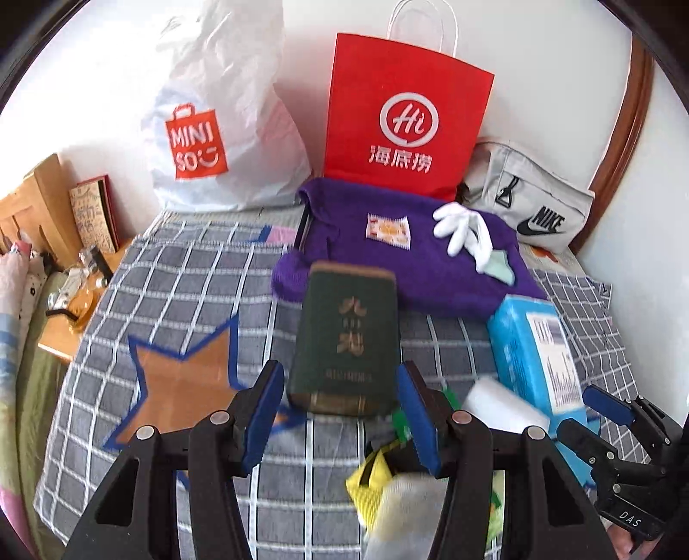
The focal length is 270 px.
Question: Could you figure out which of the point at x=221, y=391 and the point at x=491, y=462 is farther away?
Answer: The point at x=221, y=391.

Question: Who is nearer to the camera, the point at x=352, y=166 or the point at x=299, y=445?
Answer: The point at x=299, y=445.

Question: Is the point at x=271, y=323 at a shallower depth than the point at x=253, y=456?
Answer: Nope.

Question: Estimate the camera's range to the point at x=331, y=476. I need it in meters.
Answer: 0.177 m.

